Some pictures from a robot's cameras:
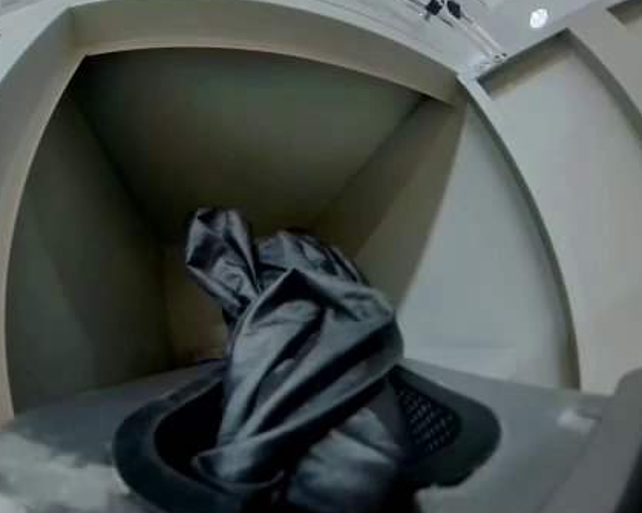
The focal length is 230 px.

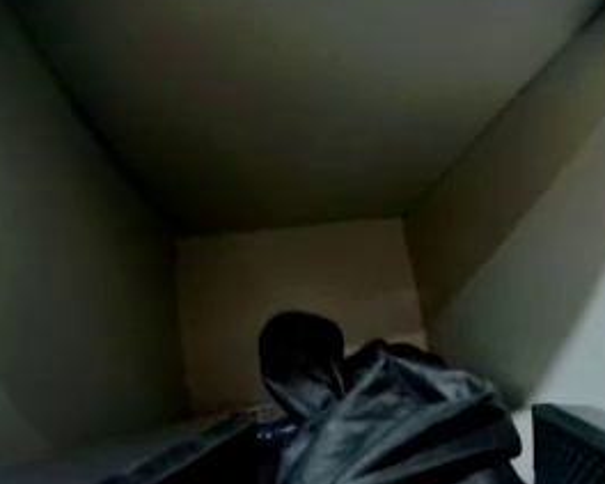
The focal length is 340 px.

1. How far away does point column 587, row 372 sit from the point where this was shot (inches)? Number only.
6.5
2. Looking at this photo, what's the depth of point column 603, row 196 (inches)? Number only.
5.9
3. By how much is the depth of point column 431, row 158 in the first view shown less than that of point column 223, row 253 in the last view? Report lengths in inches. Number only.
7.6
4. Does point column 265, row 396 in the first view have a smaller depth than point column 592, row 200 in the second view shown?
yes
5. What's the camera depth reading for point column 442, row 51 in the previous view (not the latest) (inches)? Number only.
4.9
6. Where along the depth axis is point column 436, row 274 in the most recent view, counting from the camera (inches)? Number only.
14.3
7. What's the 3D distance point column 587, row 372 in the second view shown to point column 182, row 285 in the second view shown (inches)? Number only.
15.0
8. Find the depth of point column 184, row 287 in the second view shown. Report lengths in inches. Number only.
15.1
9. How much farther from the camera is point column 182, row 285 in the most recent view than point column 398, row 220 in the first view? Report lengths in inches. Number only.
5.0
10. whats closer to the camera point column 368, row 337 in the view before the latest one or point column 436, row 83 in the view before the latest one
point column 368, row 337 in the view before the latest one
